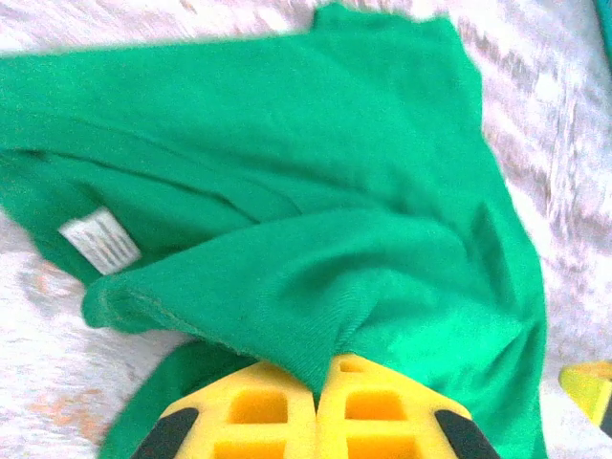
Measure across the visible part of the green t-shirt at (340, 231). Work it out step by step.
True size: about 32.9 cm
Opposite edges: (30, 231), (524, 231)
Size in the image = 524 - 30 = 494 px
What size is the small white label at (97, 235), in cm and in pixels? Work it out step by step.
True size: about 3.0 cm
Opposite edges: (81, 219), (128, 265)
Size in the image = sqrt((128 - 81)^2 + (265 - 219)^2) = 66 px
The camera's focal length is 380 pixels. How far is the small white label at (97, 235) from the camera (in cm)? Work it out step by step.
Distance = focal length * true size / size in the image = 380 * 3.0 / 66 = 17.3 cm
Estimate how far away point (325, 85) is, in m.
0.246
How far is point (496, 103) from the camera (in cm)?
36.0
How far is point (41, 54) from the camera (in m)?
0.188
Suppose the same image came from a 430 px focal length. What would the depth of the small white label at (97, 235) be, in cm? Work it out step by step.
Distance = focal length * true size / size in the image = 430 * 3.0 / 66 = 19.5 cm
